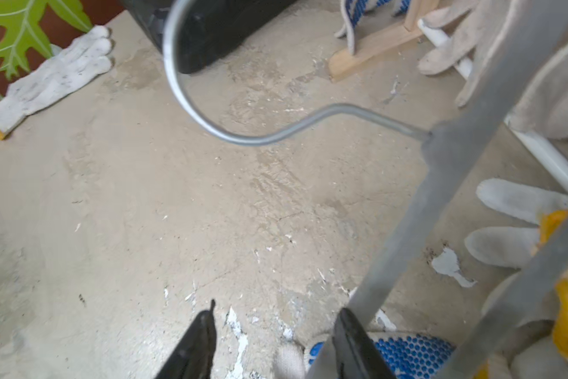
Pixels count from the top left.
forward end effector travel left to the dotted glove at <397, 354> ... 2.2 inches
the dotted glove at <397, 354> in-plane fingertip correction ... 3.2 inches right, 4.1 inches down
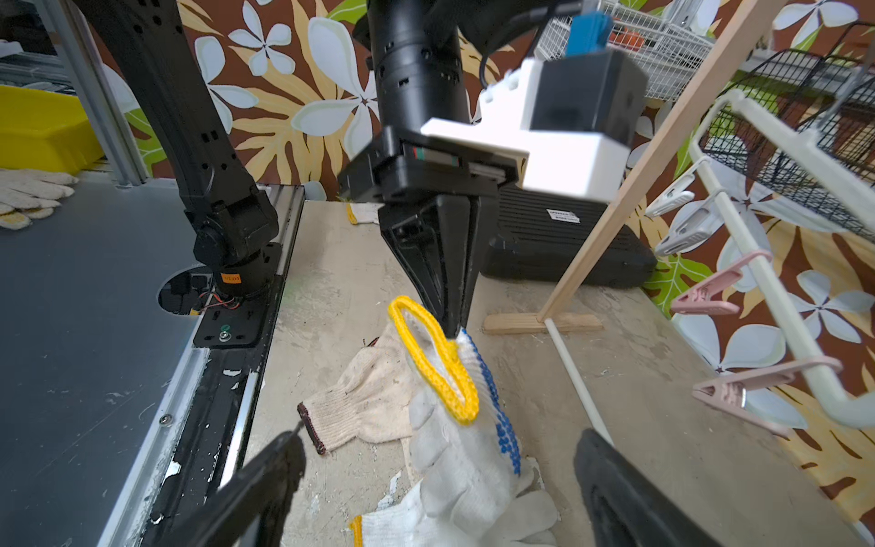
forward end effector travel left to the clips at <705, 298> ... 6.1 inches
